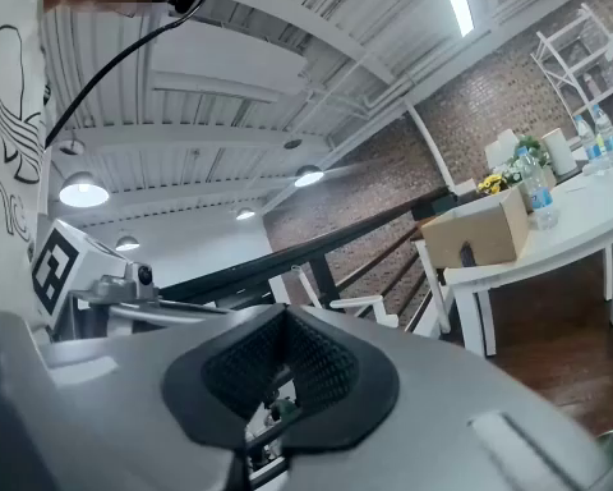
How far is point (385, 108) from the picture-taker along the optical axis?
256.0 cm

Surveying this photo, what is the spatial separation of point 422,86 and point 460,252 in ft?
10.44

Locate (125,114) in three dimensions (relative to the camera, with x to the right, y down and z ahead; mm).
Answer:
(-2029, -1402, 1308)

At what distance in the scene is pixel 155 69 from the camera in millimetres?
842

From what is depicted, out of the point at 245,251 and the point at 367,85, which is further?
the point at 245,251

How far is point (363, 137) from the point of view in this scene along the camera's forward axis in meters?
3.11

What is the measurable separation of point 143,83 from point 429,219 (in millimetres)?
2742

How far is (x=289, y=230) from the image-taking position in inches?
213.22

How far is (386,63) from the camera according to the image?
6.172 ft

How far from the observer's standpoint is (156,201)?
3.12 metres

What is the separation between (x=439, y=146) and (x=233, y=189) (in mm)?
4118

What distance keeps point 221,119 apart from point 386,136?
8.667 ft

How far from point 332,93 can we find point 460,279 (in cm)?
278.7

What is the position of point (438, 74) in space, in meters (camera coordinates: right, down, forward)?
(2.010, -2.341, 1.862)

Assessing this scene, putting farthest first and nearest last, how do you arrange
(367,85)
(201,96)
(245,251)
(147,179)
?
(245,251) → (147,179) → (367,85) → (201,96)

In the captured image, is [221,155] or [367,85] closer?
[367,85]

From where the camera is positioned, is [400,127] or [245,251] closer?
[400,127]

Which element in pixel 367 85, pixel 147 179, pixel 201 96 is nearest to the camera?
pixel 201 96

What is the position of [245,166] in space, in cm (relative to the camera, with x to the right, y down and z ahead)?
(-126.6, -163.1, 368.4)

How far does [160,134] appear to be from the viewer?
5.592ft

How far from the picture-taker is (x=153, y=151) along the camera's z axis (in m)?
2.12

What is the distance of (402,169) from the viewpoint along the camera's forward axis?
2.84m

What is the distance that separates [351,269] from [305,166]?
234.2cm
